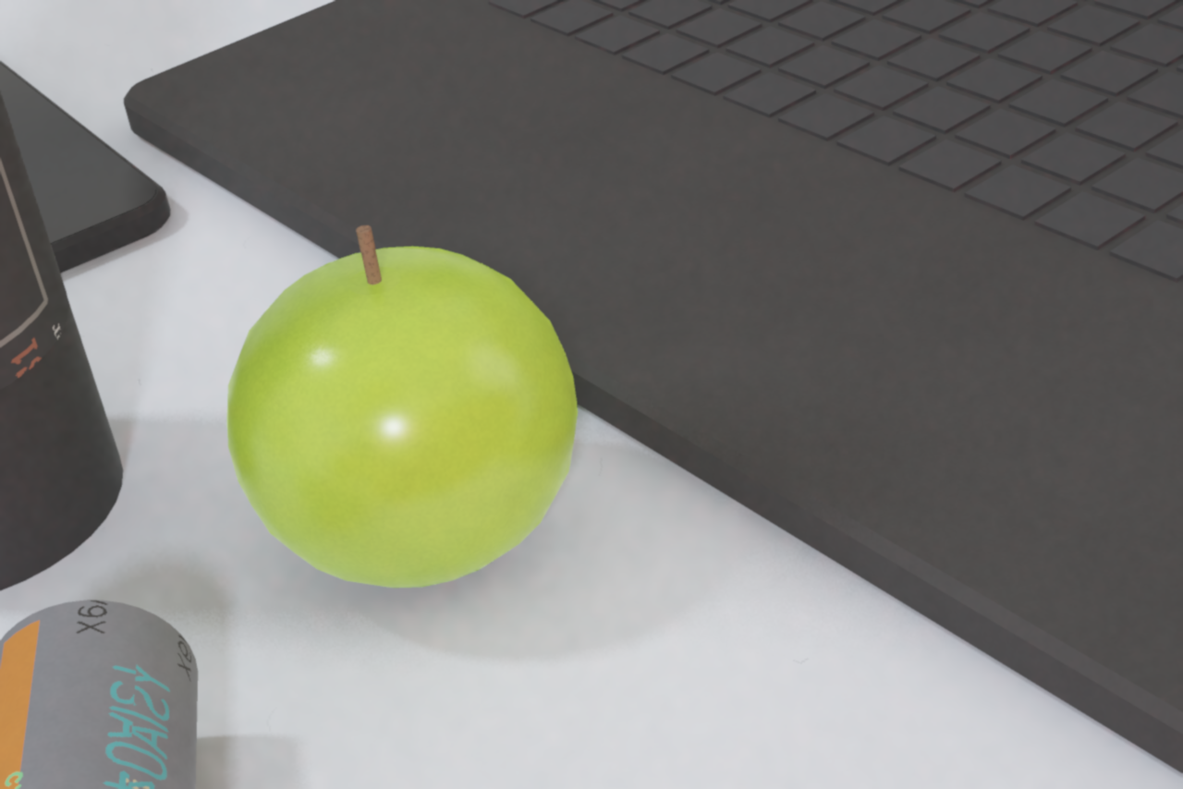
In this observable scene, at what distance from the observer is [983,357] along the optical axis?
0.349m

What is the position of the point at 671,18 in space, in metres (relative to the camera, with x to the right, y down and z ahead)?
(0.021, -0.100, 0.488)

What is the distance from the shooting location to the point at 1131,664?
0.918ft

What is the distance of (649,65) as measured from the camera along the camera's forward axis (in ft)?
1.529

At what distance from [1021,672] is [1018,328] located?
8.5cm

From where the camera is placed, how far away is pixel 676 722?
11.70 inches

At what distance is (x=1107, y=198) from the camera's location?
15.39 inches

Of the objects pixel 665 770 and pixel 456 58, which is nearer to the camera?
pixel 665 770

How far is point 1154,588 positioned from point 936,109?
0.169 metres

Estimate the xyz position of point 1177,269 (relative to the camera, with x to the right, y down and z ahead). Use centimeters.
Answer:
(11.7, -2.5, 36.4)

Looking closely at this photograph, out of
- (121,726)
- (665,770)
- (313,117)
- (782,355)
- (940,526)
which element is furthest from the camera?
(313,117)

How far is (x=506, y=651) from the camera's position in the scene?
0.315m

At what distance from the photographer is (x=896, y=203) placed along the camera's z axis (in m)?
0.399

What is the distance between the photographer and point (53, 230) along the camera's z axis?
0.440m

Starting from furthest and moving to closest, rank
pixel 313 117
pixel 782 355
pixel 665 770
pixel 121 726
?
pixel 313 117 > pixel 782 355 > pixel 665 770 > pixel 121 726

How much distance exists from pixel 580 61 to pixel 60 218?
0.449 ft

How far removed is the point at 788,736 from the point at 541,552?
0.213 feet

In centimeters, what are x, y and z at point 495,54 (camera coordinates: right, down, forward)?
(-2.5, -9.0, 48.4)

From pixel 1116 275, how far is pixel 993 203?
3.6 cm

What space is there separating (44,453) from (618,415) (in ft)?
0.355

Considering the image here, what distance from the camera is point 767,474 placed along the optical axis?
328 mm

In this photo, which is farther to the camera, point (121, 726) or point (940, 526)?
point (940, 526)
